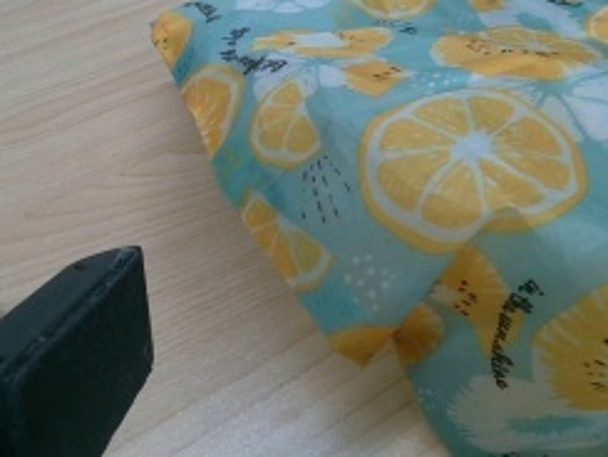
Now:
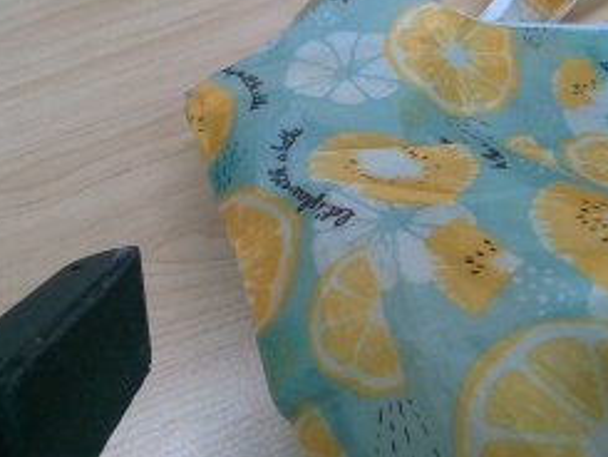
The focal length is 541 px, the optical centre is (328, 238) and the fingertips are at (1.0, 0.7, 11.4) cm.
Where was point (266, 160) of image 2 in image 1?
[218, 47]
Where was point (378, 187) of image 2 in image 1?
[308, 50]
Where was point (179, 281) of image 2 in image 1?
[154, 190]
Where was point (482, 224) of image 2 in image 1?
[392, 61]
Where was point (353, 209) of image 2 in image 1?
[286, 60]
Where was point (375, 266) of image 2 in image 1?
[301, 85]
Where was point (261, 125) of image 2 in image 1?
[215, 29]
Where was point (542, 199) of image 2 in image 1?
[441, 42]
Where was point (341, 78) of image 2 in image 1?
out of view
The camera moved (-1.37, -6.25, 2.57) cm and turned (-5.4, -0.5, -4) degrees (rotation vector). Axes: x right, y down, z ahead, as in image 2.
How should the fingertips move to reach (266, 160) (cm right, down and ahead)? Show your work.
Same point in image 1: (218, 47)
Lens distortion: small
Without the rotation = (218, 47) rotated by (5.4, 0.5, 4) degrees = (235, -20)
Parallax in y = -20 - 160 = -180 px
Pixels from centre = -20 - 238 = -258 px
Depth = (focal length * move down - pixels from centre * move ahead) / parallax = (541 * (-6.25) - (-258) * 2.57) / (-180) = (-3381.25 - (-663.06)) / (-180) = -2718.19 / (-180) = 15.1 cm
Right of the camera = (x - centre x) * depth / focal length = (266 - 328) * 15.1 / 541 = -1.7 cm
Down from the camera = (y - centre y) * depth / focal length = (160 - 238) * 15.1 / 541 = -2.2 cm
Offset = (right, down, depth) - fingertips = (-1.7, -2.2, 15.1) - (1.0, 0.7, 11.4) = (-2.7, -2.9, 3.7) cm
Between the fingers? no
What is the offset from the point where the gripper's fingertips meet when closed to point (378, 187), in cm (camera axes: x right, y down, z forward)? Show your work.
Same point in image 1: (308, 50)
Lens distortion: small
Without the rotation = (308, 50) rotated by (5.4, 0.5, 4) degrees = (328, -10)
Parallax in y = -10 - 187 = -197 px
Pixels from centre = -10 - 238 = -248 px
Depth = (focal length * move down - pixels from centre * move ahead) / parallax = (541 * (-6.25) - (-248) * 2.57) / (-197) = (-3381.25 - (-637.36)) / (-197) = -2743.89 / (-197) = 13.9 cm
Right of the camera = (x - centre x) * depth / focal length = (378 - 328) * 13.9 / 541 = 1.3 cm
Down from the camera = (y - centre y) * depth / focal length = (187 - 238) * 13.9 / 541 = -1.3 cm
Offset = (right, down, depth) - fingertips = (1.3, -1.3, 13.9) - (1.0, 0.7, 11.4) = (0.3, -2.0, 2.5) cm
Between the fingers? no
